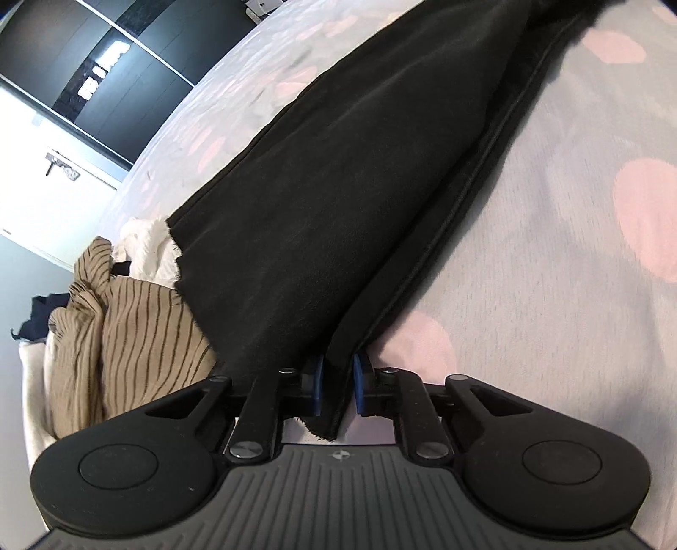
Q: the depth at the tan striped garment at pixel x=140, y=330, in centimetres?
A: Roughly 21.4 cm from the viewpoint.
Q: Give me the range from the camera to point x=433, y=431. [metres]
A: 0.066 m from the camera.
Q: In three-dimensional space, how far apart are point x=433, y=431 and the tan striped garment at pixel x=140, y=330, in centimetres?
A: Close to 23.4 cm.
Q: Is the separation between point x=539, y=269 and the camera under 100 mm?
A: no
